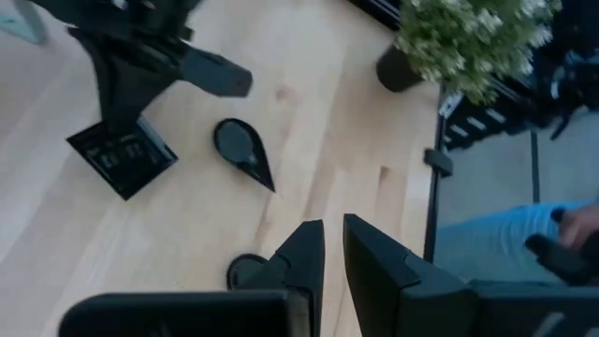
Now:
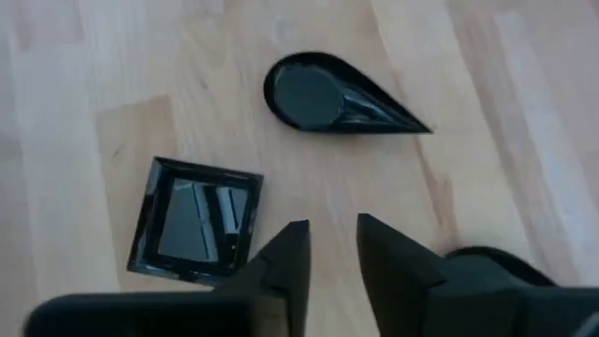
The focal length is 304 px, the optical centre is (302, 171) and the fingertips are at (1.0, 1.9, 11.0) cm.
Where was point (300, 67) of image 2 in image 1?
[239, 127]
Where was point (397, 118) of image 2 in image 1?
[266, 181]
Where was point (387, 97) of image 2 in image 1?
[267, 168]
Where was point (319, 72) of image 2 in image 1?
[246, 135]
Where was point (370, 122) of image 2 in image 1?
[253, 173]
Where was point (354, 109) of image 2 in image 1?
[251, 163]
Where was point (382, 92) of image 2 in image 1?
[267, 164]
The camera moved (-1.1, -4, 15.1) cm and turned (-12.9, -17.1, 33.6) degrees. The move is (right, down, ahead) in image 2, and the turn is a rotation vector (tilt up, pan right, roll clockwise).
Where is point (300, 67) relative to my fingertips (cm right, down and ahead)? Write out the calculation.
Same point in image 1: (239, 127)
Lens distortion: small, but there's too little parallax to triangulate reliably
Estimated depth ≈ 18.2 cm
Right of the camera = (x − centre x) × depth / focal length = (300 − 302) × 18.2 / 304 = -0.1 cm
Down from the camera = (y − centre y) × depth / focal length = (67 − 171) × 18.2 / 304 = -6.2 cm
Offset = (right, down, depth) − fingertips = (-0.1, -6.2, 18.2) − (1.0, 1.9, 11.0) = (-1.1, -8.1, 7.2) cm
If I closed now, would that point be between the fingertips? no
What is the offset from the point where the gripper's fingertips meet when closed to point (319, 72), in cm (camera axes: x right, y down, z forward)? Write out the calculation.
Same point in image 1: (246, 135)
Lens distortion: small, but there's too little parallax to triangulate reliably
Estimated depth ≈ 17.9 cm
Right of the camera = (x − centre x) × depth / focal length = (319 − 302) × 17.9 / 304 = 1.0 cm
Down from the camera = (y − centre y) × depth / focal length = (72 − 171) × 17.9 / 304 = -5.8 cm
Offset = (right, down, depth) − fingertips = (1.0, -5.8, 17.9) − (1.0, 1.9, 11.0) = (0.0, -7.7, 6.9) cm
If I closed now, would that point be between the fingertips? no
